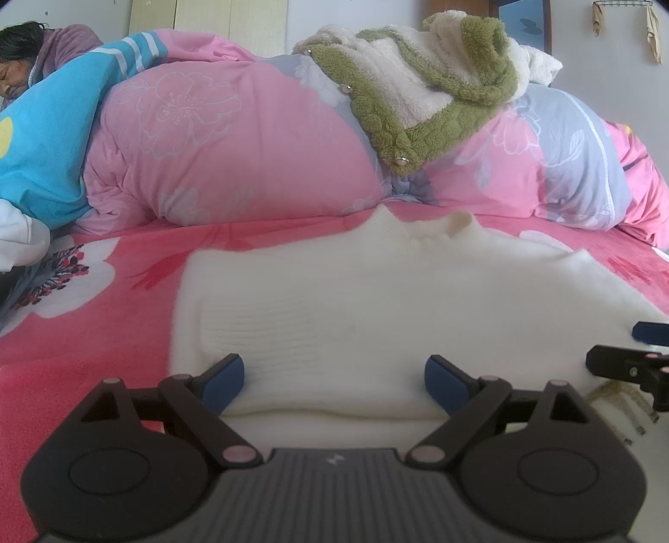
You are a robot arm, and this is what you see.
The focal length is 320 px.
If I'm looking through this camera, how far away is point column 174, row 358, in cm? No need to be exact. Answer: 15 cm
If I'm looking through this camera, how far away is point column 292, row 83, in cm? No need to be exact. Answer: 38 cm
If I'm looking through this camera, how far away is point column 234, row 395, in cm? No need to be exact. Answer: 12 cm
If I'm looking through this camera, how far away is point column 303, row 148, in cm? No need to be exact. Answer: 37 cm
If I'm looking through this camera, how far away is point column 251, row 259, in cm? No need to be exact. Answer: 23 cm
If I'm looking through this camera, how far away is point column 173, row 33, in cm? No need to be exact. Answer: 34 cm
